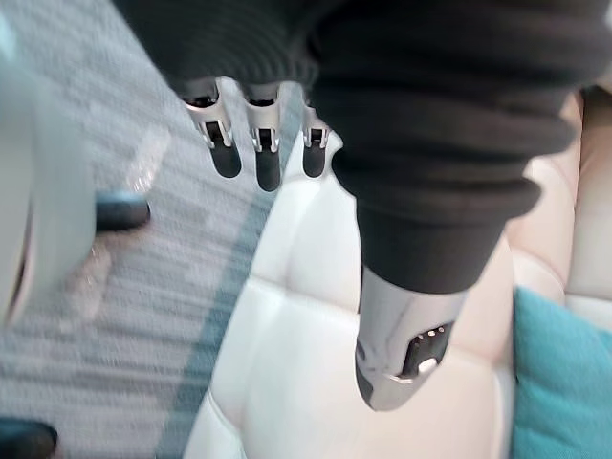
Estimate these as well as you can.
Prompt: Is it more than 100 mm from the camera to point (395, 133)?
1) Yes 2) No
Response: 2

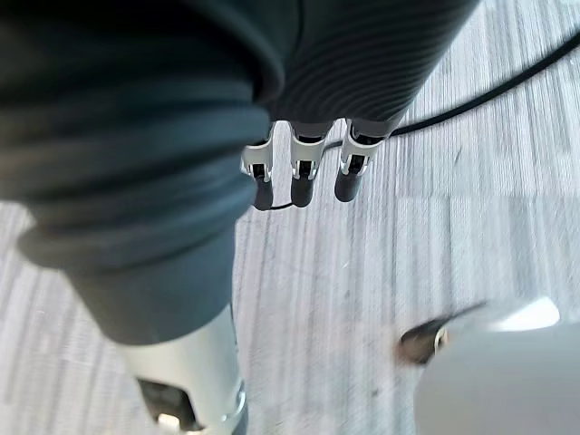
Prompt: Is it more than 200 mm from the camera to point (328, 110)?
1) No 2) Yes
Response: 1

